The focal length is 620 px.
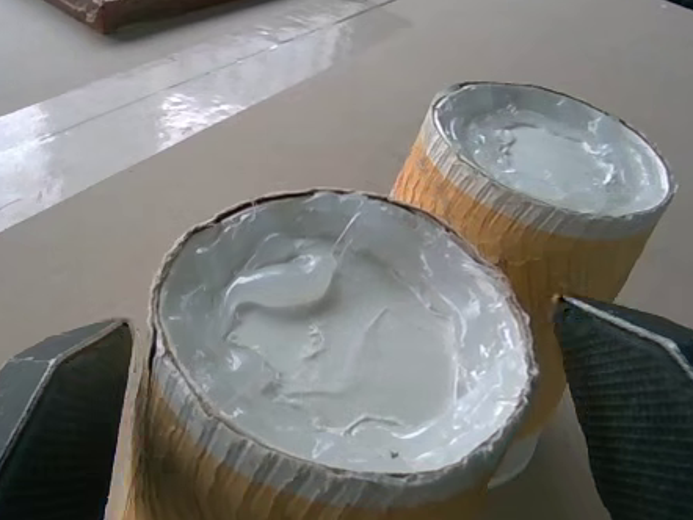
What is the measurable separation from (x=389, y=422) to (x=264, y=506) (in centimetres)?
1.8

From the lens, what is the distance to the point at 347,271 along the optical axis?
95 mm

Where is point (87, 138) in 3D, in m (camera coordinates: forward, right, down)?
(0.238, -0.102, -0.048)

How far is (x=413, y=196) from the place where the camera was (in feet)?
0.435

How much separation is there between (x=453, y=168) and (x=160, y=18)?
26.6cm

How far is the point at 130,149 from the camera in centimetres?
23.8

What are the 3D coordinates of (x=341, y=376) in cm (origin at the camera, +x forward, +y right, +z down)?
(8.0, -0.1, 1.5)

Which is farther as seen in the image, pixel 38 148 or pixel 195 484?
pixel 38 148

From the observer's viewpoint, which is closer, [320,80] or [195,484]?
[195,484]

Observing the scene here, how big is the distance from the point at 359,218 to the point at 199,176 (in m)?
0.148

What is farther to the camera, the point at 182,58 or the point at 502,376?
the point at 182,58

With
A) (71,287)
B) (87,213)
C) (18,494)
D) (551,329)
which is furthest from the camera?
(87,213)

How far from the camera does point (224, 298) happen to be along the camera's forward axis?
0.085 metres

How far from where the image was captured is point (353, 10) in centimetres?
40.0

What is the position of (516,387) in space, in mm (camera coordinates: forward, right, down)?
(79, 21, 16)

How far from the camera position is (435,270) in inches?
3.82

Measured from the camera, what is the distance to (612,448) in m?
0.088

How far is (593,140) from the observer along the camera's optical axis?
0.143 metres

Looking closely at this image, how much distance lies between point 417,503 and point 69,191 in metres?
0.183

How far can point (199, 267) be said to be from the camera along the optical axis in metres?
0.087

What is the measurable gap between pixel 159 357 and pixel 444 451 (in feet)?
0.118

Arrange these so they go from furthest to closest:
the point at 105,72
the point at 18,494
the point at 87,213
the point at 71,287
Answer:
the point at 105,72, the point at 87,213, the point at 71,287, the point at 18,494
